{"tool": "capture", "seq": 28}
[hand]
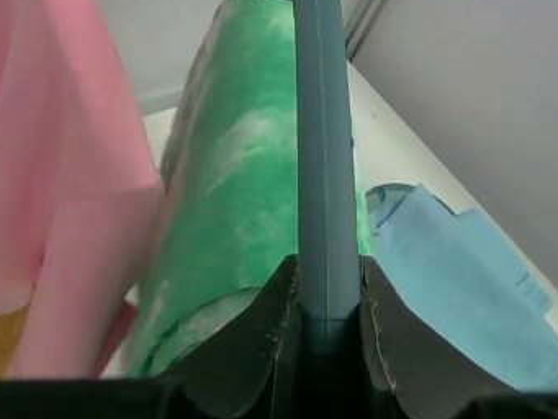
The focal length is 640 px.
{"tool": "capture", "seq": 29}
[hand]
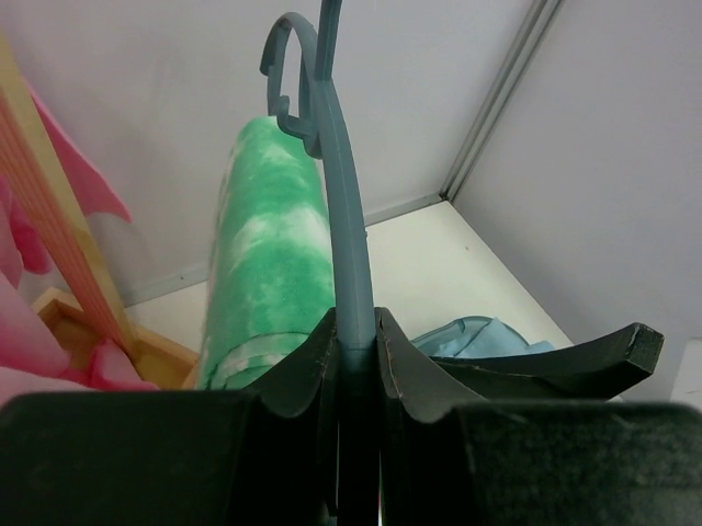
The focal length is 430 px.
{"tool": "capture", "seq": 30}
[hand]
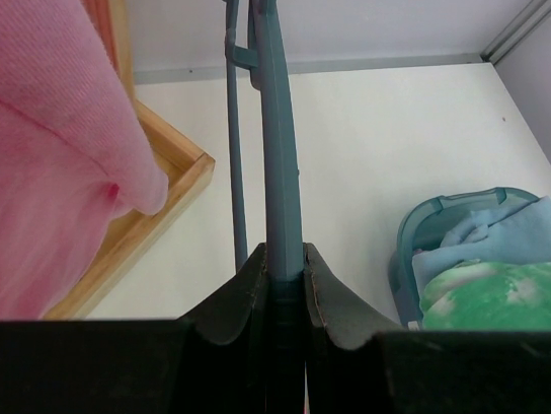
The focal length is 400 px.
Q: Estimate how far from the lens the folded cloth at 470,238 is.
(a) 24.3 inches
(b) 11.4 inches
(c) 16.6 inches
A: c
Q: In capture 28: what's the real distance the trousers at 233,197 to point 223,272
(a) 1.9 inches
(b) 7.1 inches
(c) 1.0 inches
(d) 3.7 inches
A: c
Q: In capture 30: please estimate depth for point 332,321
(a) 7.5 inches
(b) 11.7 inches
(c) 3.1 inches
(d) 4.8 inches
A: c
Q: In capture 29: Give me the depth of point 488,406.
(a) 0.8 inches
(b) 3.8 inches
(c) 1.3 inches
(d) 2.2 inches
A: c
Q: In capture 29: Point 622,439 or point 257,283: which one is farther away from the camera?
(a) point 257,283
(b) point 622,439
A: a
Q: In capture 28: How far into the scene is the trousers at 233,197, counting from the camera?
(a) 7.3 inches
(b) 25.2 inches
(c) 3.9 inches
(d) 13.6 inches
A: a
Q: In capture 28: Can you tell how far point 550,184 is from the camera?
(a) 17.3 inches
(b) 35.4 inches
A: b
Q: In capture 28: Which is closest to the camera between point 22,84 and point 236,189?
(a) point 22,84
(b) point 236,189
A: b
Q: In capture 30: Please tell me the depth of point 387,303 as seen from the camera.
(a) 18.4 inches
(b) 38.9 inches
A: a
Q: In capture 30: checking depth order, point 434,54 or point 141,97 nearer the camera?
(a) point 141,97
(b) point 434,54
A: a
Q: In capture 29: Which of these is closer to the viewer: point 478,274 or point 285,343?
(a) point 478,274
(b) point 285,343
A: b
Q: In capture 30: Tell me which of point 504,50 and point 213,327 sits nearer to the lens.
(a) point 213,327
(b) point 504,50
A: a
